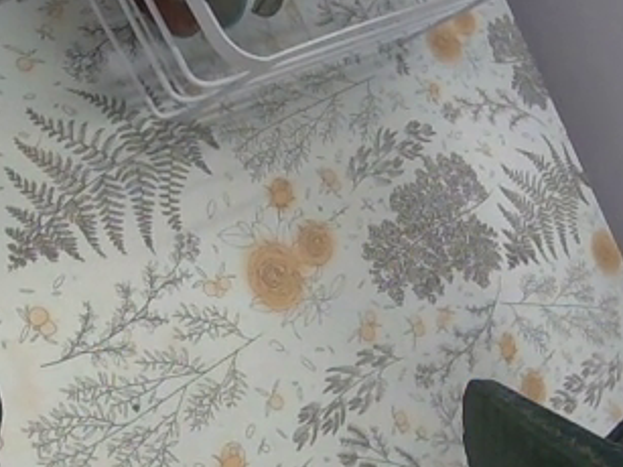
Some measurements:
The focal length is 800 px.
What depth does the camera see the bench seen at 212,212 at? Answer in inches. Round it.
19
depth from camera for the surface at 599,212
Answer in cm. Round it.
74
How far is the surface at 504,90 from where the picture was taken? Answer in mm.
700
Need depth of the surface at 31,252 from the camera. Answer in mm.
397
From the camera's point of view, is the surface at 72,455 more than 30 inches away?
No
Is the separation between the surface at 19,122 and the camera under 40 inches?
Yes
